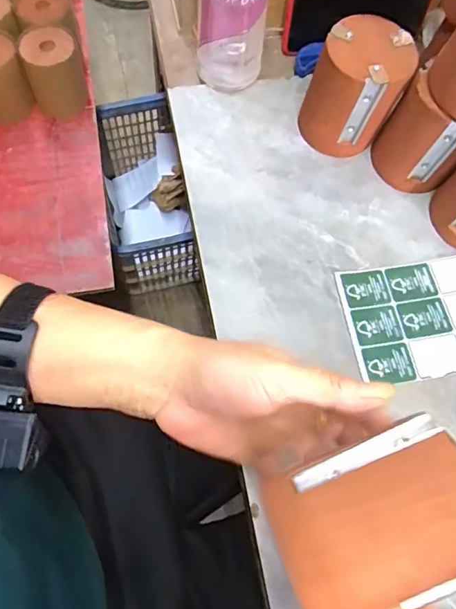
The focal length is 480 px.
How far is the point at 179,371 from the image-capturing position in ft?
0.954

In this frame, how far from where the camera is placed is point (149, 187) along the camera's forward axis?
1151 mm

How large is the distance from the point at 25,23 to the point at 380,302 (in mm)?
662

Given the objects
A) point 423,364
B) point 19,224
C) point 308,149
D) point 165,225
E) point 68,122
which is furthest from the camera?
point 165,225

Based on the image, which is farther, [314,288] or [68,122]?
[68,122]

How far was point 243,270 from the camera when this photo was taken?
1.410 feet

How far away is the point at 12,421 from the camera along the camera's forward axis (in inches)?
10.78

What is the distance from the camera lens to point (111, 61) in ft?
4.539

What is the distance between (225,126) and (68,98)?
1.290 feet

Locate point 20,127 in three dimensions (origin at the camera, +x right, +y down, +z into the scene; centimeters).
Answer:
(-33.7, -28.7, 75.2)

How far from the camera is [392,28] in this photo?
0.403 metres

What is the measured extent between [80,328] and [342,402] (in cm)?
15.7

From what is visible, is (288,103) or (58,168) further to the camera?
(58,168)

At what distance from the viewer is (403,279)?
441 mm

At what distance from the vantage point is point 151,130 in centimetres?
108.6

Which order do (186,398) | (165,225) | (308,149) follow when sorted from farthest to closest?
(165,225), (308,149), (186,398)

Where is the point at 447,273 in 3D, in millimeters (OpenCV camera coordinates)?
(199, -29, 444)

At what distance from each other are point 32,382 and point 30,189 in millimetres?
508

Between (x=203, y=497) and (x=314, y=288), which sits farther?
(x=203, y=497)

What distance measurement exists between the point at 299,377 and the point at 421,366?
0.185 m

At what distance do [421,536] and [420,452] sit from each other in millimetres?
37

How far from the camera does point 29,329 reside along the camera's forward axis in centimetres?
27.8

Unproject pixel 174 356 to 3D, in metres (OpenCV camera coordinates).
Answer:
(-0.032, 0.031, 0.290)
